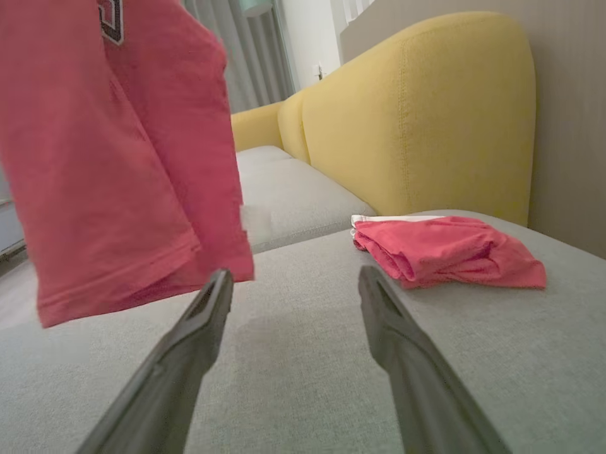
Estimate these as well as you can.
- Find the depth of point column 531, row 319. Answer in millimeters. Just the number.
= 247
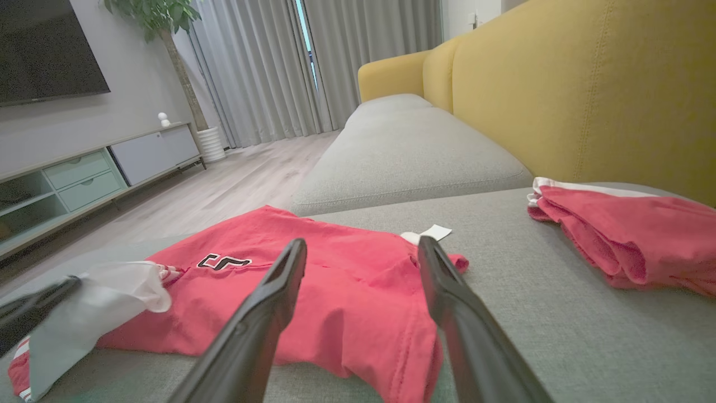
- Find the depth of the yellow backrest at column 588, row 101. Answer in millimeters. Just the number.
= 440
